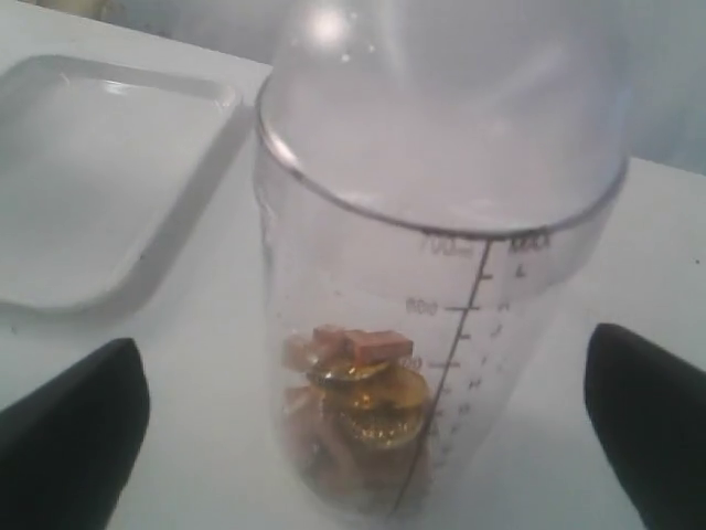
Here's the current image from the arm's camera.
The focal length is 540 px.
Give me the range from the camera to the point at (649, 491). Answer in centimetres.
9.9 cm from the camera.
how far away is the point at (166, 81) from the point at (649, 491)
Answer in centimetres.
Looks like 44.4 cm.
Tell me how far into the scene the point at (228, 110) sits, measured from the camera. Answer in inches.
It's about 17.0 in away.
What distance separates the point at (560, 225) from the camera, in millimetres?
370 mm from the camera.
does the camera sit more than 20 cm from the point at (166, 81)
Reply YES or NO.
YES
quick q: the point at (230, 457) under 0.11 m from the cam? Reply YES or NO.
NO
